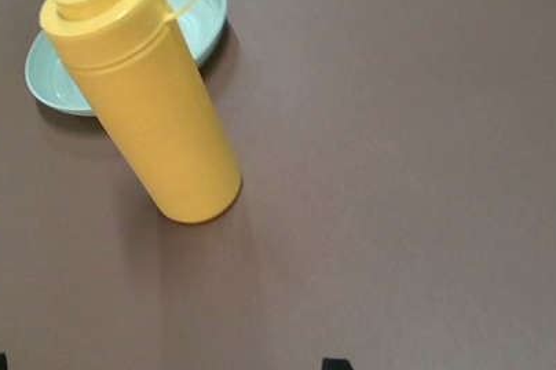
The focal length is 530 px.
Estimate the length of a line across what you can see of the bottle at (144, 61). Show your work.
Real size ≈ 5.8 cm
Edges: (86, 95), (184, 39)
Apparent size = √((184 − 86)² + (95 − 39)²) = 113 px
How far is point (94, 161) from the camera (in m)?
0.43
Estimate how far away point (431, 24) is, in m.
0.41
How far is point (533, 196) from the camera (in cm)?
30.1
